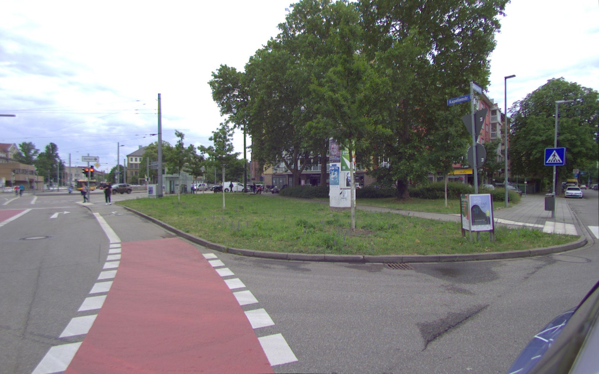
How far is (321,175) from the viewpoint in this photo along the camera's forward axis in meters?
33.1

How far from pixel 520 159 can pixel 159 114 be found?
52.3 meters

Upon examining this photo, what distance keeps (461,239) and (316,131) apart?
486 centimetres

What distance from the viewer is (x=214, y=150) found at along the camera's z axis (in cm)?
1706

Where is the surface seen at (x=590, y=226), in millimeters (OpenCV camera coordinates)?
(11084, 1549, 11641)

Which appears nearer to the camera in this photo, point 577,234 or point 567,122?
point 577,234

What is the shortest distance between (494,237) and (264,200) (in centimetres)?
2179

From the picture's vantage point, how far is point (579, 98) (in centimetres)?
4772

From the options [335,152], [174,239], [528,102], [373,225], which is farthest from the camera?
[528,102]

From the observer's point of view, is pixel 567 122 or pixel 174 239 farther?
pixel 567 122

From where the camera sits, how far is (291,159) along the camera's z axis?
1878 inches

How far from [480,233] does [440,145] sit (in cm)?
1189

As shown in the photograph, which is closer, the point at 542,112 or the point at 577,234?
the point at 577,234

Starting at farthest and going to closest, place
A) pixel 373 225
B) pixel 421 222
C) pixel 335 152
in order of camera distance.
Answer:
1. pixel 335 152
2. pixel 421 222
3. pixel 373 225

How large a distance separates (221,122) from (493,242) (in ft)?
45.4

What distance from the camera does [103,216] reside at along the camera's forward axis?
1493 cm

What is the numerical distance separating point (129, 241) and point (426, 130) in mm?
21459

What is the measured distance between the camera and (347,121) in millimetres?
8881

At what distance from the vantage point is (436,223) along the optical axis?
36.7 feet

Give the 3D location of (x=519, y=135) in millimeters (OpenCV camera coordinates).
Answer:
(36773, -7572, 50813)

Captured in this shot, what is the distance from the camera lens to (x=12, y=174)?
74.9m

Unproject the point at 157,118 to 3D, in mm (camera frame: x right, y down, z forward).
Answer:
(-13719, -6191, 30774)

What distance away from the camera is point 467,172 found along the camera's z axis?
48619mm
